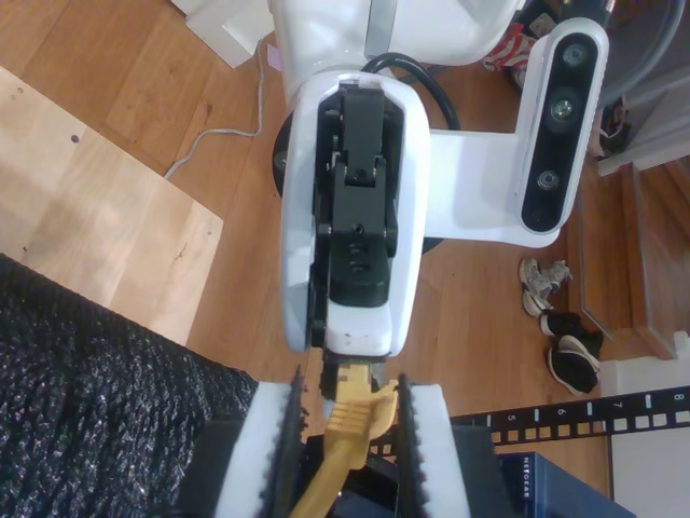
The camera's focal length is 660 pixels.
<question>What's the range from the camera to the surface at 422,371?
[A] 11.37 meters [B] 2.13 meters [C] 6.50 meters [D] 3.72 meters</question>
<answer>[B] 2.13 meters</answer>
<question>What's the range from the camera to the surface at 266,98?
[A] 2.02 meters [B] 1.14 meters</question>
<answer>[A] 2.02 meters</answer>
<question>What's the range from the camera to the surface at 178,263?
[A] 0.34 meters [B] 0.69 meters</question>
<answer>[B] 0.69 meters</answer>
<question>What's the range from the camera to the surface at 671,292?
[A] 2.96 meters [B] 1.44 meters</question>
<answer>[A] 2.96 meters</answer>
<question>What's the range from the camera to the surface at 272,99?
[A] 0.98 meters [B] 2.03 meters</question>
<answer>[B] 2.03 meters</answer>
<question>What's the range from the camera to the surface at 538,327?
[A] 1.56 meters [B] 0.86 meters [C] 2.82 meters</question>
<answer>[C] 2.82 meters</answer>
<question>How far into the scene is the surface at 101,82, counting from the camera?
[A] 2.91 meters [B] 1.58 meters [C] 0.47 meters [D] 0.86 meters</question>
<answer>[B] 1.58 meters</answer>
